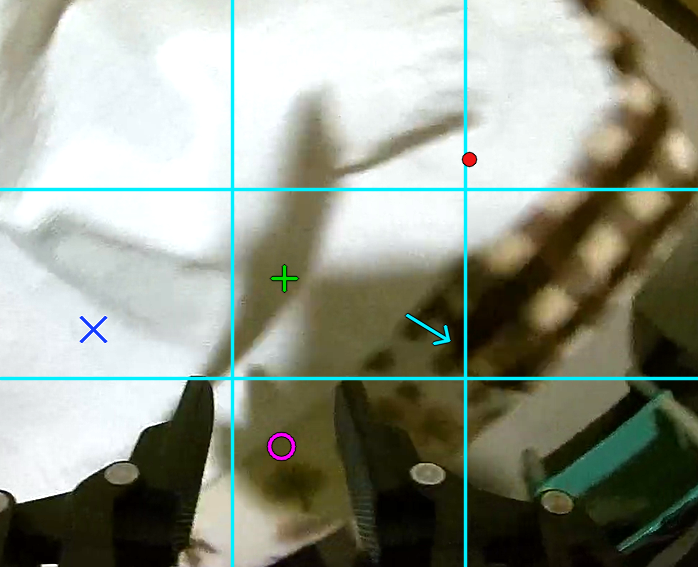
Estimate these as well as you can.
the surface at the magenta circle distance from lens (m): 0.19
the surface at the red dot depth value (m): 0.16
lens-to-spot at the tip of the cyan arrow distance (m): 0.18
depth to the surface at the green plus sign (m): 0.17
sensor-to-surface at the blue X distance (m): 0.17
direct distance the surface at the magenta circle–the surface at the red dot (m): 0.14
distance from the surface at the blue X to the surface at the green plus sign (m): 0.09
